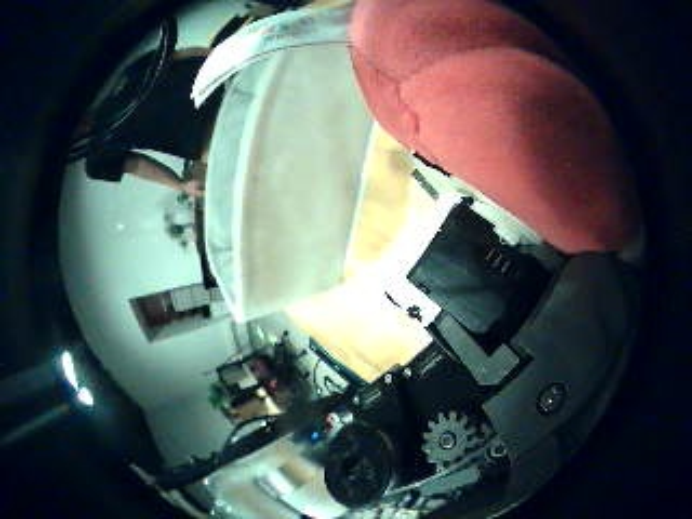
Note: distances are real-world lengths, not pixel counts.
How far apart, point to point, are the spot at pixel (x=225, y=221) and the spot at pixel (x=364, y=152)? Approximately 11.3in
Given 10in, is the spot at pixel (x=254, y=273) nearer the camera than that? Yes or no? Yes
Looking at this photo, what's the depth of the spot at pixel (x=273, y=349)? Approximately 88.4in
What's the camera's distance to the spot at pixel (x=225, y=221)? Approximately 11.1in
I'm wondering how far the spot at pixel (x=284, y=327) is from the spot at pixel (x=254, y=273). Approximately 92.1in
Depth of the spot at pixel (x=195, y=256) from the viewer? Approximately 74.5in
Looking at this photo, what's the depth of the spot at pixel (x=284, y=327)? Approximately 83.1in
